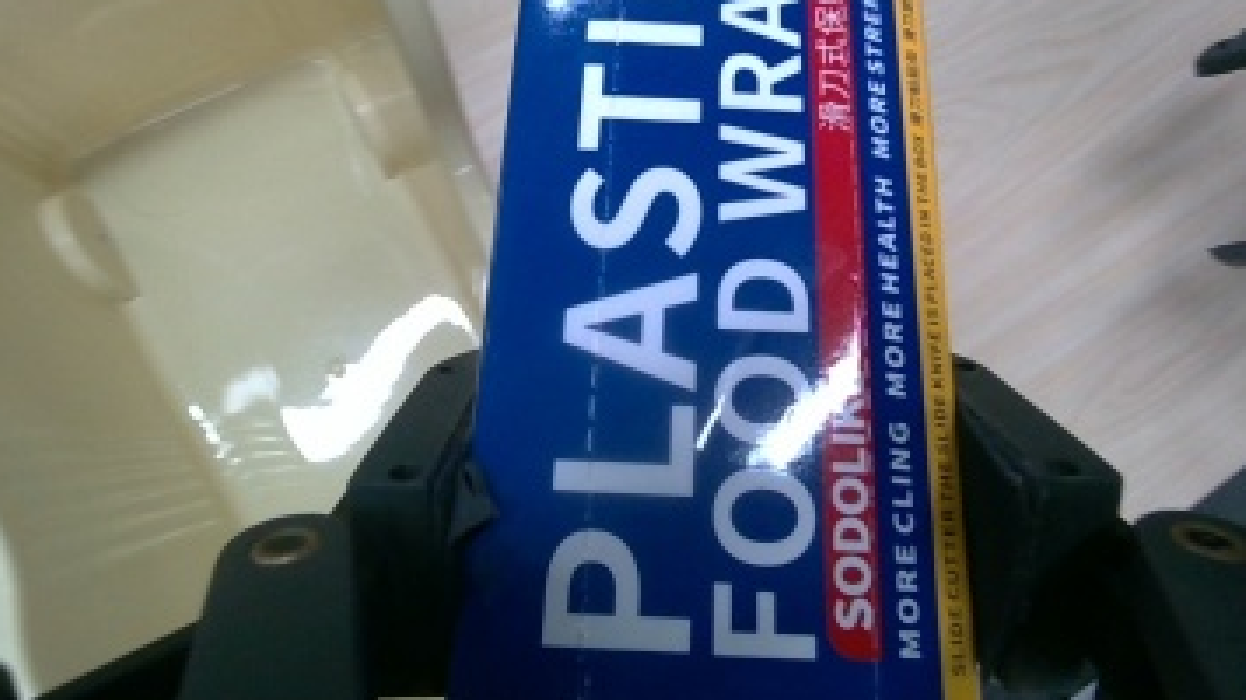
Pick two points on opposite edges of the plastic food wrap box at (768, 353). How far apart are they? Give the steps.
Real size: about 5.3 cm
Edges: (484, 353), (950, 353)
Size in pixels = 950 - 484 = 466 px
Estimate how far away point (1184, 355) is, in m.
0.424
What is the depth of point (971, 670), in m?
0.076
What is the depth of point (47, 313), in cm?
28.0
